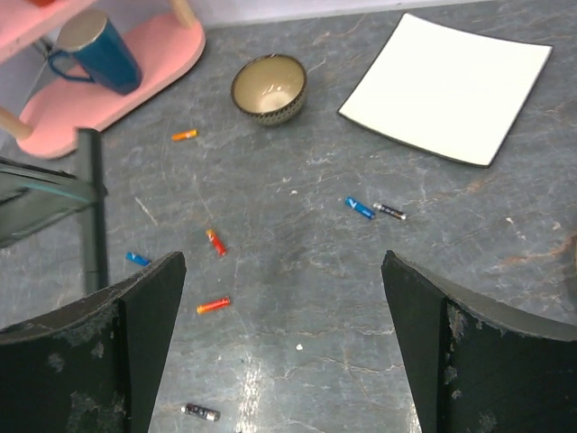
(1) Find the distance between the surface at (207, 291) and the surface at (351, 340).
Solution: 19.2 cm
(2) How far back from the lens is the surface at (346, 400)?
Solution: 37.5 cm
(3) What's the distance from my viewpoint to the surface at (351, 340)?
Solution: 39.8 cm
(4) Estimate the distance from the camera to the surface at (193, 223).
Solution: 50.9 cm
